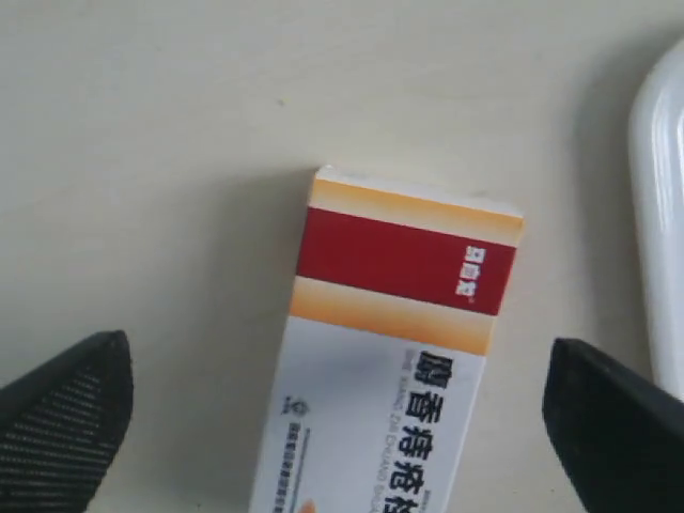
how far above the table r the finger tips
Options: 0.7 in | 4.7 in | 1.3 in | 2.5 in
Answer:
2.5 in
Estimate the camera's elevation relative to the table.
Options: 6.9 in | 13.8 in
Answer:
6.9 in
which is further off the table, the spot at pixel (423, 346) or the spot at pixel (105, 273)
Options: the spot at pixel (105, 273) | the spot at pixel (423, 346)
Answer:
the spot at pixel (423, 346)
